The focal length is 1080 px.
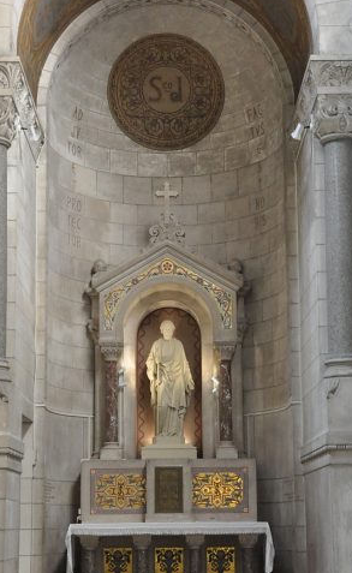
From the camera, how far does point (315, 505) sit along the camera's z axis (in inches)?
572

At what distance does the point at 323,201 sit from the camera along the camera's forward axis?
47.8 feet

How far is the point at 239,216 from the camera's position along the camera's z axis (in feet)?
61.3

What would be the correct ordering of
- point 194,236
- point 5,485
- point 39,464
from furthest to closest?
1. point 194,236
2. point 39,464
3. point 5,485

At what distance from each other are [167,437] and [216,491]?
1.38m

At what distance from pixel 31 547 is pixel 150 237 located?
5.53 m

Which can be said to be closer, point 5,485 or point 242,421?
point 5,485

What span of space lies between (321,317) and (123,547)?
4.63 meters

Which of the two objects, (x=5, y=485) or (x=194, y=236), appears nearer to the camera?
(x=5, y=485)

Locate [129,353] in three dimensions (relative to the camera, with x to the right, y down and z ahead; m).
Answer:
(-0.78, 1.11, 17.88)

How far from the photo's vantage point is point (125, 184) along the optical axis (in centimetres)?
1902

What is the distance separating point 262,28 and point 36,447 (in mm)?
7814

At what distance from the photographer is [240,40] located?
61.1ft

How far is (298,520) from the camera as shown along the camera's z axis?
1599 cm

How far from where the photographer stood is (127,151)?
19.1 m

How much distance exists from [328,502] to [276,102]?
738 centimetres

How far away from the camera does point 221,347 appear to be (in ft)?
57.3

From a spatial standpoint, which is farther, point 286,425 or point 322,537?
point 286,425

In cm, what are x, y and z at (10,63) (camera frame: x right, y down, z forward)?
(-219, -295, 1432)

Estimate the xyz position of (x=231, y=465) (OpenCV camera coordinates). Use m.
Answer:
(0.83, 2.68, 16.16)

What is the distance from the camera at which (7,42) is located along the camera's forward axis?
14.5 m

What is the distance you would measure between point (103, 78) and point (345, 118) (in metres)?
6.00

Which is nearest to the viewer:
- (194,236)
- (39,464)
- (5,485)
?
(5,485)
